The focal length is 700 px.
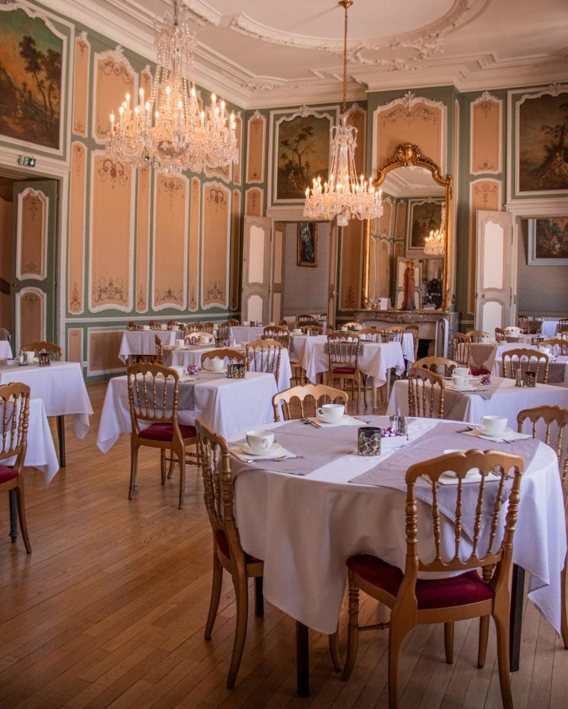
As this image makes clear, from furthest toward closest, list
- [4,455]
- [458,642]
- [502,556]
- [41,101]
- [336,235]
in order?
[336,235]
[41,101]
[4,455]
[458,642]
[502,556]

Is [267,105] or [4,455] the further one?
[267,105]

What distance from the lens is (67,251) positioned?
9.19 metres

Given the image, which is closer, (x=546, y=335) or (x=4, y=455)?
(x=4, y=455)

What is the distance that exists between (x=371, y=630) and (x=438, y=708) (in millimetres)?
581

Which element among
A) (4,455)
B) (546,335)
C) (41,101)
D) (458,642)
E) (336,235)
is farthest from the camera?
(336,235)

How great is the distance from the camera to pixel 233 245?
13111mm

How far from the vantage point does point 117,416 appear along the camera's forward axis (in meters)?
4.92

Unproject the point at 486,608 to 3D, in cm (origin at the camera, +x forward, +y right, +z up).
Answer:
(225, 65, -81)

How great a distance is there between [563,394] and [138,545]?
9.49ft

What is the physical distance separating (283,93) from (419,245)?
3.74 m

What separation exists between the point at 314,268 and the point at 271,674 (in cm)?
1391

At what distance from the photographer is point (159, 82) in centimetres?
1096

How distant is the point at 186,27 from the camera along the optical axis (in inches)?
247

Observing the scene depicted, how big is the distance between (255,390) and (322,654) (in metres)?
2.57

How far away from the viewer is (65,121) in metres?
9.04

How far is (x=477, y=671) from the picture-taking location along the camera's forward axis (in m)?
2.61

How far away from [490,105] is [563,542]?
1070 centimetres

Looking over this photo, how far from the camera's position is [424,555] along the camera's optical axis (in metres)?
2.23

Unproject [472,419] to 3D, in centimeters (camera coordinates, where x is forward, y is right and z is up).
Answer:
(441, 118, -41)

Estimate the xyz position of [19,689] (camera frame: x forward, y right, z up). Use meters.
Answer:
(2.45, -0.92, -1.16)

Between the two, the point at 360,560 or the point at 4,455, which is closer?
the point at 360,560

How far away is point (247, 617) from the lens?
8.96ft
